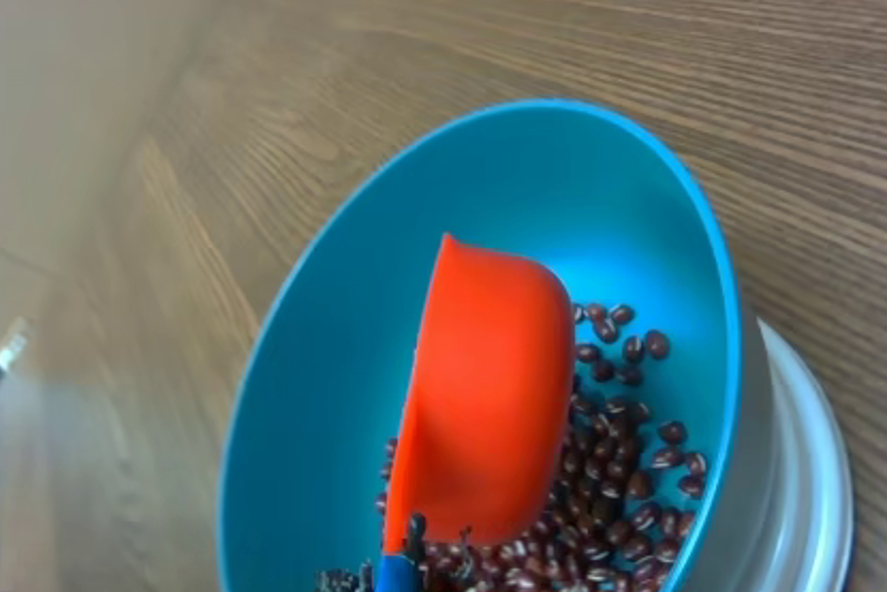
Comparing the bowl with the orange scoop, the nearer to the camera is the orange scoop.
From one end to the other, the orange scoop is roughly 5.3 centimetres.
